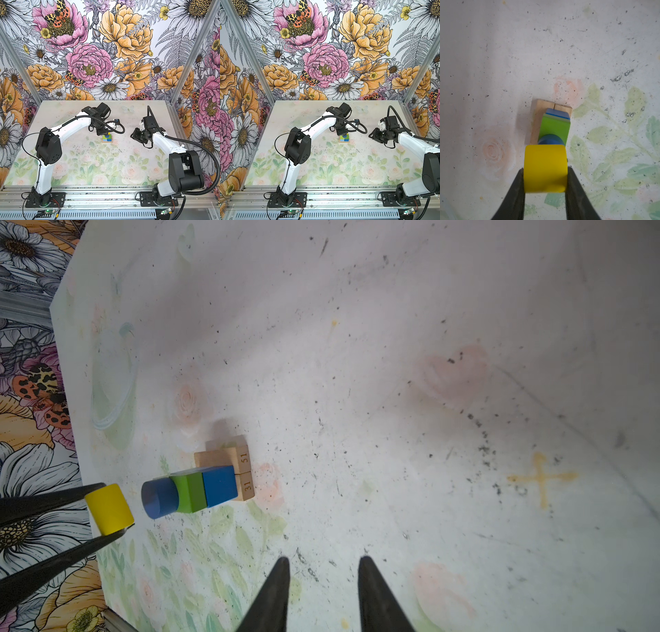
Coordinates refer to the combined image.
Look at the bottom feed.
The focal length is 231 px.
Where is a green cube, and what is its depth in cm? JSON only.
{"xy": [189, 493], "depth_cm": 19.0}
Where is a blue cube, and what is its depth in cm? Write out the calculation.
Location: (219, 485)
Opposite edges: (217, 467), (222, 502)
Size in the image = √((222 - 217)² + (502 - 467)²) = 35 px
True size ≈ 3.1 cm
Depth = focal length × true size / size in the image = 231 × 3.1 / 35 = 20.5 cm
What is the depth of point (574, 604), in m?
0.116
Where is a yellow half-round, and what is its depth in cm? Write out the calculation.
Location: (108, 509)
Opposite edges: (100, 489), (119, 530)
Size in the image = √((119 - 100)² + (530 - 489)²) = 45 px
True size ≈ 3.0 cm
Depth = focal length × true size / size in the image = 231 × 3.0 / 45 = 15.4 cm
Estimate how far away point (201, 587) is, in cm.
31.4
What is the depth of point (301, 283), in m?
0.178
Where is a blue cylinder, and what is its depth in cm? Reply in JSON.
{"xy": [159, 498], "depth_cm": 18.5}
